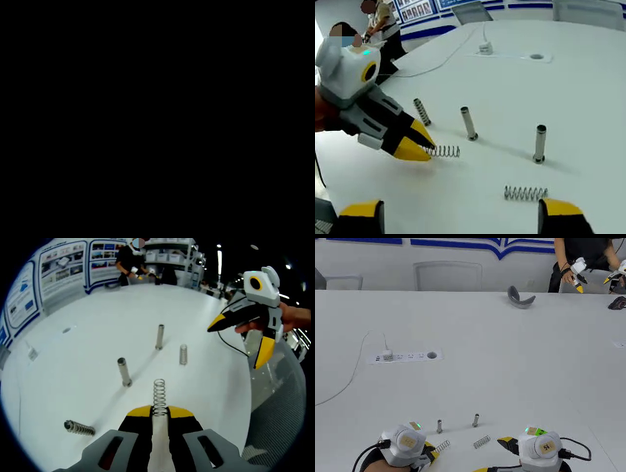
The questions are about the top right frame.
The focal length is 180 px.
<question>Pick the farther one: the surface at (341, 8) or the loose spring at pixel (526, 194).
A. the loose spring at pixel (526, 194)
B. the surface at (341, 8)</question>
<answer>B. the surface at (341, 8)</answer>
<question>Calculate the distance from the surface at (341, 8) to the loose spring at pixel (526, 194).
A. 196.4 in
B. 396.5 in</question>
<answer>A. 196.4 in</answer>
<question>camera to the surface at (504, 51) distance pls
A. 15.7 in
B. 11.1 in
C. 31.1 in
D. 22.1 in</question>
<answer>D. 22.1 in</answer>
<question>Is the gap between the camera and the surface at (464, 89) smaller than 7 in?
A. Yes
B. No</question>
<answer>B. No</answer>
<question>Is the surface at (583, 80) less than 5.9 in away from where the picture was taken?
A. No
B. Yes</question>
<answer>A. No</answer>
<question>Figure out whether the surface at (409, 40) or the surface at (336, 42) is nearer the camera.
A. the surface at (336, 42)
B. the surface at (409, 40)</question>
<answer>A. the surface at (336, 42)</answer>
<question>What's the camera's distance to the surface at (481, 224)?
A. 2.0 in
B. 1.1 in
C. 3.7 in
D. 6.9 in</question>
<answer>D. 6.9 in</answer>
